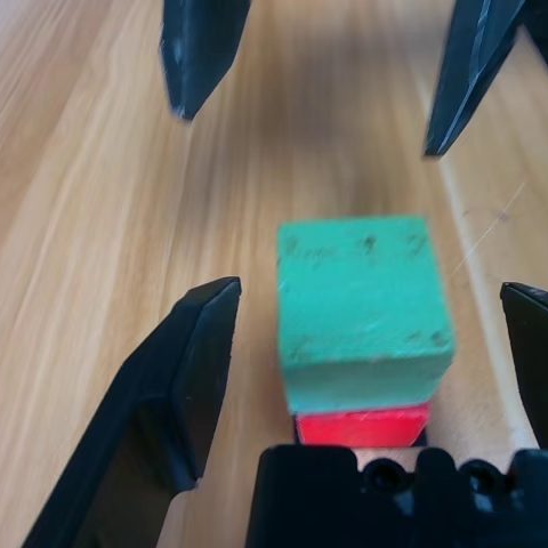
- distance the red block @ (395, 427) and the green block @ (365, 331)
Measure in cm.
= 4.8
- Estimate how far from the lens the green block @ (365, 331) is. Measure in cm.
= 10.8
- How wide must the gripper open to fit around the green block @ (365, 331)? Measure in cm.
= 4.1
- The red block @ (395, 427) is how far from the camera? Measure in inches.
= 5.5
